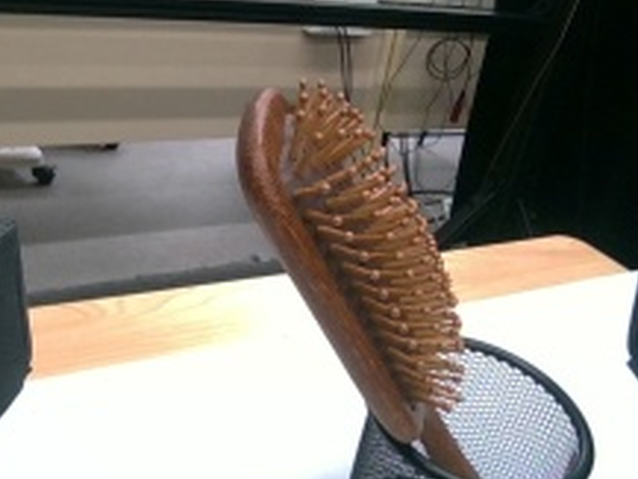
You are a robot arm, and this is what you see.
Depth reading at the bristles at (380, 248) (centimeters)? Digits only.
20.0

What's the depth of the surface at (574, 136) in this frame (centimeters)? Digits only.
148.5

What's the distance from my viewpoint to the surface at (271, 13) (centimeters)? Digits only.
107.3

Looking at this photo, what's the depth of the surface at (30, 83) (centimeters)? Digits only.
125.0

How far does the camera sit from the surface at (39, 171) (centimeters)? Digits only.
178.8

From where this photo was taken, how far away is the surface at (224, 318) (centimeters)? Digits only.
46.5

